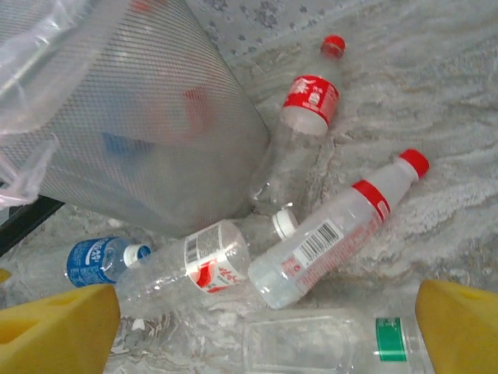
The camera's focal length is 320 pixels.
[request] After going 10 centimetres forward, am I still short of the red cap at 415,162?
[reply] yes
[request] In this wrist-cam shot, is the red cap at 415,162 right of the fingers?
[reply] yes
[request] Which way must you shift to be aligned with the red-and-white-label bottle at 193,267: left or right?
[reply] left
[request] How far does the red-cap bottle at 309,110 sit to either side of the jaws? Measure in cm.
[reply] right by 5.1 centimetres
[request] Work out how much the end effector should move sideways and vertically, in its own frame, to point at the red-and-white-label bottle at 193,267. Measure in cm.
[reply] left by 7.3 centimetres / down by 15.5 centimetres
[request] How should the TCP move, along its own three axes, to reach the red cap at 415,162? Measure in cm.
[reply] right by 14.6 centimetres / down by 4.9 centimetres / forward by 21.8 centimetres
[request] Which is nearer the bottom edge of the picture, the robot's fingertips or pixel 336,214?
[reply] the robot's fingertips
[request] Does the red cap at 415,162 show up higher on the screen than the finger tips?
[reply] yes
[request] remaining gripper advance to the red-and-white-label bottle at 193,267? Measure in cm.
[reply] 19.2 centimetres
